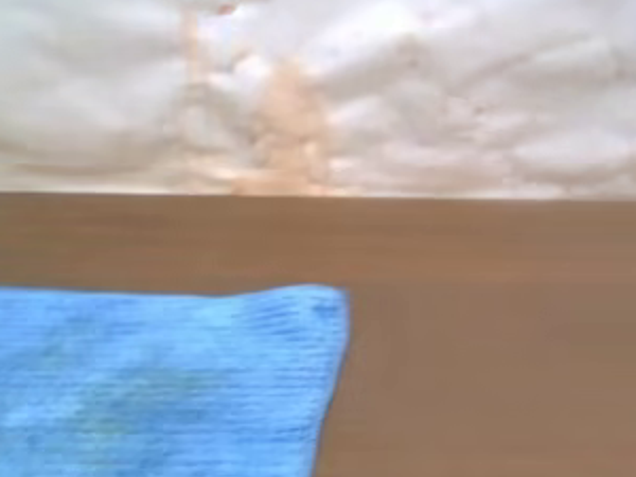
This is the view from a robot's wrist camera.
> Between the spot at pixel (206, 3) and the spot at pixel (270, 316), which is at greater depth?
spot at pixel (206, 3)
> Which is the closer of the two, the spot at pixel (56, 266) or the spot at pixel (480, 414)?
spot at pixel (480, 414)
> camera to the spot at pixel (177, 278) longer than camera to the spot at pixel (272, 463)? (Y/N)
Y
